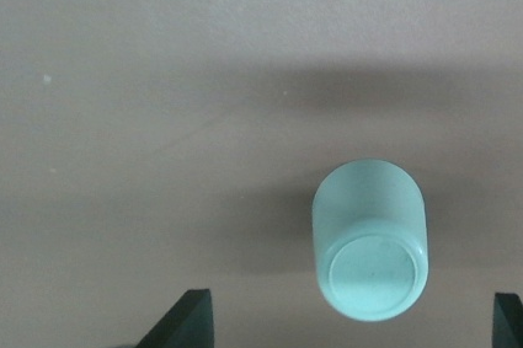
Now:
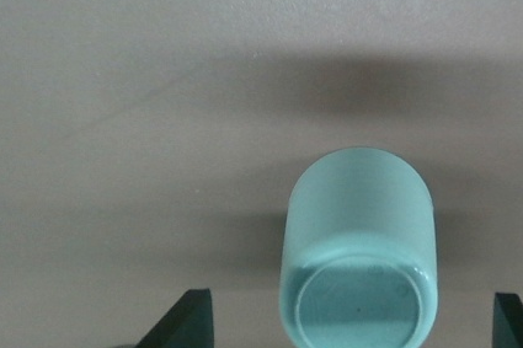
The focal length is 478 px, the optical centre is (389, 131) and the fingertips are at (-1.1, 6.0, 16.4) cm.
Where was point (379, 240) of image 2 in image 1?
[386, 225]
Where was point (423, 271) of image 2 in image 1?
[418, 247]
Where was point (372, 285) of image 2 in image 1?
[382, 256]
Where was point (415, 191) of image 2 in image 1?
[410, 192]
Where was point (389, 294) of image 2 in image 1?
[394, 262]
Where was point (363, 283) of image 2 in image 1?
[375, 255]
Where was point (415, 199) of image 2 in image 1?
[410, 198]
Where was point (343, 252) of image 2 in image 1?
[360, 235]
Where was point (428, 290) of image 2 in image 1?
[421, 261]
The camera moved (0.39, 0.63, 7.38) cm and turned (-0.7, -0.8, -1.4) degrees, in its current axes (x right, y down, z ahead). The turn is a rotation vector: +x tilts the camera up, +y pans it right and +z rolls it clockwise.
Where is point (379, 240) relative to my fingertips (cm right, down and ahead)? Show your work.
Same point in image 1: (386, 225)
Lens distortion: small
Without the rotation = (386, 225) rotated by (0.7, 0.8, 1.4) degrees = (390, 219)
Disparity in y = 219 - 240 = -21 px
Pixels from centre = 219 - 131 = 88 px
Depth = (focal length * move down - pixels from centre * move ahead) / disparity = (478 * 0.63 - 88 * 7.38) / (-21) = (301.14 - 649.44) / (-21) = -348.3 / (-21) = 16.6 cm
Right of the camera = (x - centre x) * depth / focal length = (379 - 389) * 16.6 / 478 = -0.3 cm
Down from the camera = (y - centre y) * depth / focal length = (240 - 131) * 16.6 / 478 = 3.8 cm
From the fingertips = (right, down, depth) - fingertips = (-0.3, 3.8, 16.6) - (-1.1, 6.0, 16.4) = (0.8, -2.2, 0.2) cm
Would the fingertips close on that exact spot? no
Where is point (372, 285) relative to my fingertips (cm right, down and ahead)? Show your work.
Same point in image 1: (382, 256)
Lens distortion: small
Without the rotation = (382, 256) rotated by (0.7, 0.8, 1.4) degrees = (386, 250)
Disparity in y = 250 - 285 = -35 px
Pixels from centre = 250 - 131 = 119 px
Depth = (focal length * move down - pixels from centre * move ahead) / disparity = (478 * 0.63 - 119 * 7.38) / (-35) = (301.14 - 878.22) / (-35) = -577.08 / (-35) = 16.5 cm
Right of the camera = (x - centre x) * depth / focal length = (372 - 389) * 16.5 / 478 = -0.6 cm
Down from the camera = (y - centre y) * depth / focal length = (285 - 131) * 16.5 / 478 = 5.3 cm
From the fingertips = (right, down, depth) - fingertips = (-0.6, 5.3, 16.5) - (-1.1, 6.0, 16.4) = (0.5, -0.7, 0.1) cm
Would the fingertips close on that exact spot? yes
